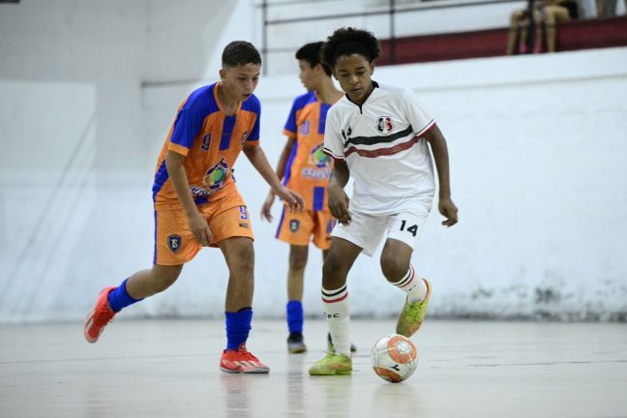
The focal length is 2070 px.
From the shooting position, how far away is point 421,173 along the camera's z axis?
11.8 metres

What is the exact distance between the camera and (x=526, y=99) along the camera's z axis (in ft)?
73.7

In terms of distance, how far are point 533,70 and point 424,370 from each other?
10962 mm

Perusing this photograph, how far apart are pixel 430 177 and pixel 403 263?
832 mm

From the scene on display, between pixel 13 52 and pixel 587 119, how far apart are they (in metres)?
7.39

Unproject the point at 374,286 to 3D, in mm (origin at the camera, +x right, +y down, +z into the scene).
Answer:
(716, 907, 24062)

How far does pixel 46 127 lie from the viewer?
2522 cm

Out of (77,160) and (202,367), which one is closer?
(202,367)

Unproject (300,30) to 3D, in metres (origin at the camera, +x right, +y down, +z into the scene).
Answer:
(-0.18, -2.42, 27.97)

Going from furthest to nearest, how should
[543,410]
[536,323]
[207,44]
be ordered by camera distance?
[207,44] → [536,323] → [543,410]

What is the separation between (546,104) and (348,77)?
11.1 meters

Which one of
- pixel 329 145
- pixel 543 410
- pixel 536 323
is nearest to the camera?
pixel 543 410

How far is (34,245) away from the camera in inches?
990

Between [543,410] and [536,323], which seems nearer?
[543,410]

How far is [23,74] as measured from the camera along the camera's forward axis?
25141 mm

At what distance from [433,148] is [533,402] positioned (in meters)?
3.43

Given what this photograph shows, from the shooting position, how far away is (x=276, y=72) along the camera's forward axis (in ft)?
90.1

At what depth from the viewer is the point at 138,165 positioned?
26312mm

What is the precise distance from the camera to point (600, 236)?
21766 millimetres

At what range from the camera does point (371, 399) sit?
29.1 feet

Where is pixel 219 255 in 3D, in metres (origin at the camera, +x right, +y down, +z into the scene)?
(-1.19, 0.59, 25.97)

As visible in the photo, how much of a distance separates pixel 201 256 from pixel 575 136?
19.6 ft

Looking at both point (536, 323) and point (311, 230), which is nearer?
point (311, 230)
